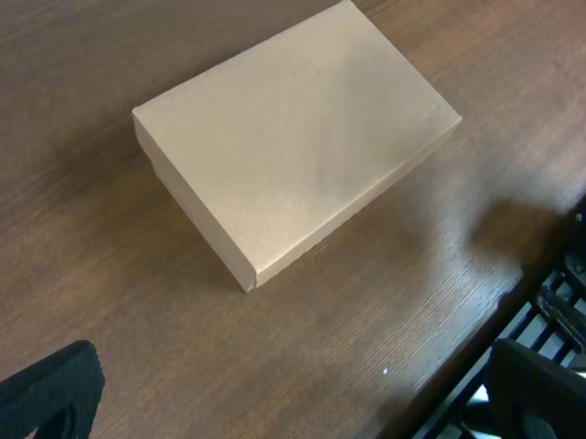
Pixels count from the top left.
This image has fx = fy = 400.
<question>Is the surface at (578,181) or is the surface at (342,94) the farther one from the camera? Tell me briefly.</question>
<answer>Farther: the surface at (578,181)</answer>
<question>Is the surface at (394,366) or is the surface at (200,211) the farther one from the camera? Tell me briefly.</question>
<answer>Farther: the surface at (394,366)</answer>
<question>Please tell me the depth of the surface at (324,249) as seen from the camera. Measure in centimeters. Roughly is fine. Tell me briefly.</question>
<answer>Depth: 35 centimetres.</answer>
